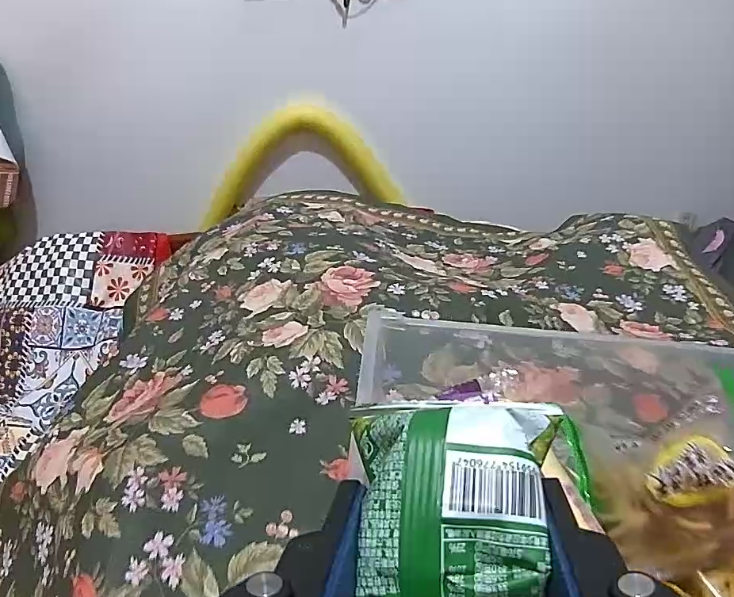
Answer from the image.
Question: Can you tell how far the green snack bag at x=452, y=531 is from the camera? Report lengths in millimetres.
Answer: The camera is 88 mm from the green snack bag at x=452, y=531.

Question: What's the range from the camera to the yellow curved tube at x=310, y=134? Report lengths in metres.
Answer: Looks like 1.260 m.

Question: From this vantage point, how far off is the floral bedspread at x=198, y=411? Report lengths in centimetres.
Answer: 26.4 cm, roughly.

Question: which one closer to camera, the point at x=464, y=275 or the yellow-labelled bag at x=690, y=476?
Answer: Going with the yellow-labelled bag at x=690, y=476.

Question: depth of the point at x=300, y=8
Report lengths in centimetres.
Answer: Its depth is about 108.0 cm.

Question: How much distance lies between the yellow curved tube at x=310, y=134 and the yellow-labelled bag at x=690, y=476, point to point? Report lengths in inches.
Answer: Around 49.7 in, point to point.

